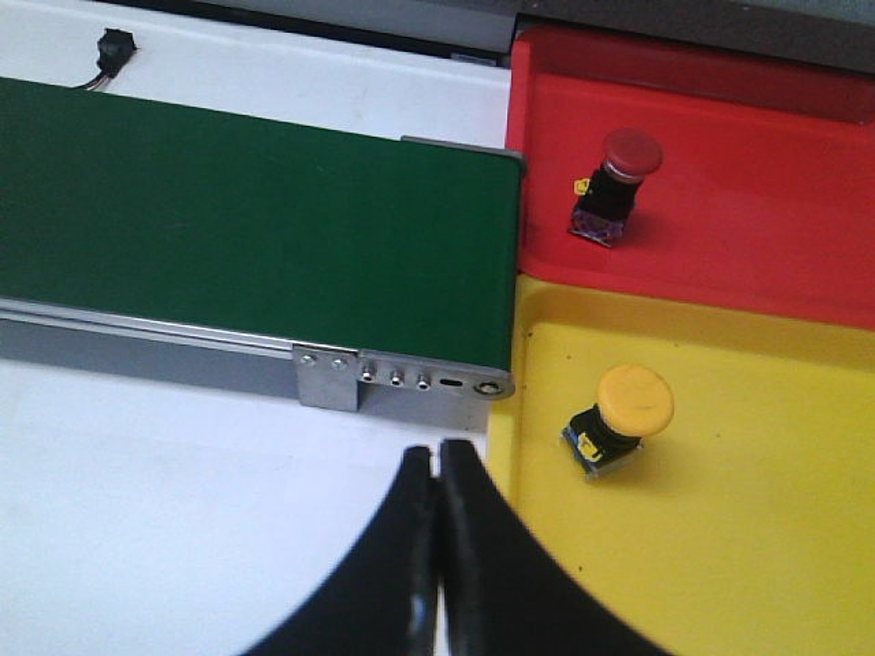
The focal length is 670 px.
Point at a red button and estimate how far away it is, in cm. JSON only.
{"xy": [633, 151], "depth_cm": 41.3}
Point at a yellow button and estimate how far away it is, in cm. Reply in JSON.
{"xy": [636, 402], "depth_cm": 32.7}
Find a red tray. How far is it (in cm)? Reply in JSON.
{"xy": [755, 217], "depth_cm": 49.8}
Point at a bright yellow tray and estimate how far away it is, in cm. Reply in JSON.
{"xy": [728, 543], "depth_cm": 36.9}
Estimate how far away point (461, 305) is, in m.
0.355
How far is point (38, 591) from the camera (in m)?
0.327
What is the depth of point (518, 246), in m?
0.386
